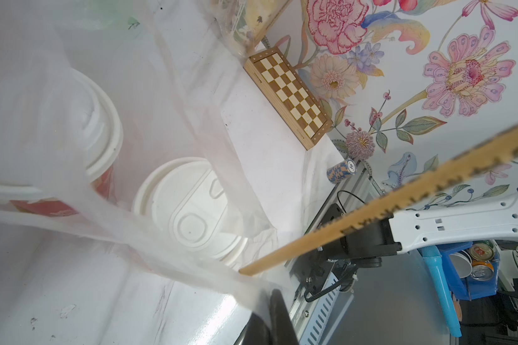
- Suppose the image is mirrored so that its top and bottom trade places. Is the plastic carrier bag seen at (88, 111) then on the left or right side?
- left
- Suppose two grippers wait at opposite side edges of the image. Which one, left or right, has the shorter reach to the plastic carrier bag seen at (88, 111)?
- left
